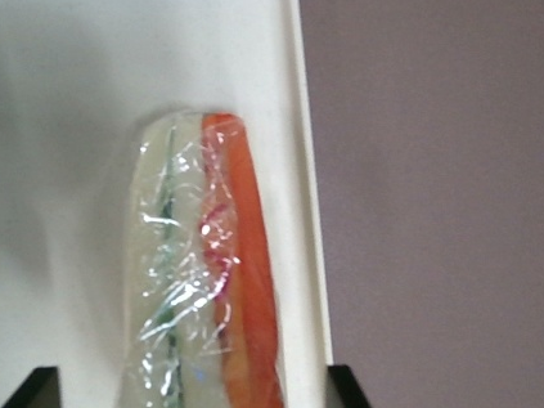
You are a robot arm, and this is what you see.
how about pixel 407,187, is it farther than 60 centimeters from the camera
No
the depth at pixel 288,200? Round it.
Somewhere near 22 centimeters.
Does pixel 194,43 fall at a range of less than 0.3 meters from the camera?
Yes
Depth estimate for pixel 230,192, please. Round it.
That's 18 centimeters.
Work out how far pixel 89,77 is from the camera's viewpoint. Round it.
20 centimeters.
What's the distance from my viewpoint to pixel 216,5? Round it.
Roughly 20 centimeters.
